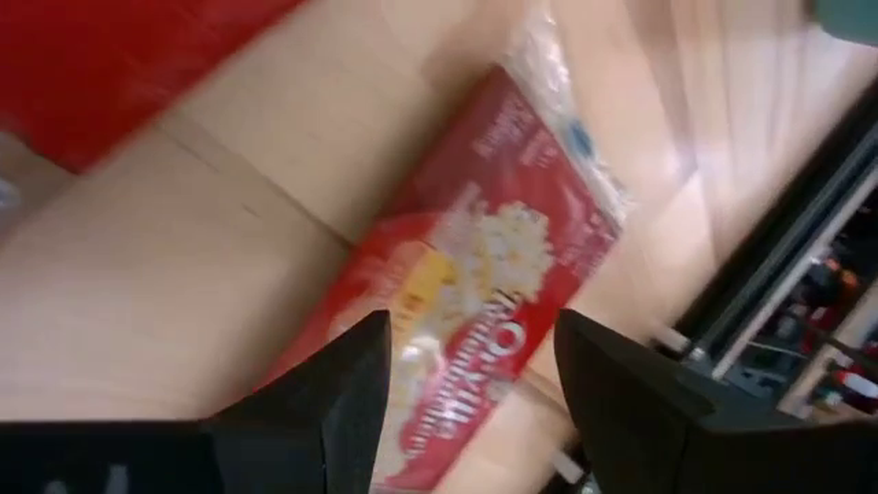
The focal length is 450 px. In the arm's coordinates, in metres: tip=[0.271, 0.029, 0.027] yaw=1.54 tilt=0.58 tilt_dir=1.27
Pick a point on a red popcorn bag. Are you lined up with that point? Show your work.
Red popcorn bag: at (472, 297)
Where the gripper would land: (422, 273)
Error right in the image ≈ 0.018 m
Error up in the image ≈ -0.015 m
Image right, in the arm's axes = (cos(yaw), sin(yaw)) = (cos(1.54), sin(1.54)) = (0.031, 1.000)
Image up, in the arm's axes = (-sin(yaw), cos(yaw)) = (-1.000, 0.031)
Move = error right × image right + error up × image up = 0.018 × (0.031, 1.000) + (-0.015) × (-1.000, 0.031) = (0.016, 0.018) m
Target = tip + move = (0.271, 0.029) + (0.016, 0.018) = (0.287, 0.047) m
Length of the move = √(0.016² + 0.018²) = 0.024 m
Lined up (within 0.02 m)? 0.024 ≥ 0.02, so no
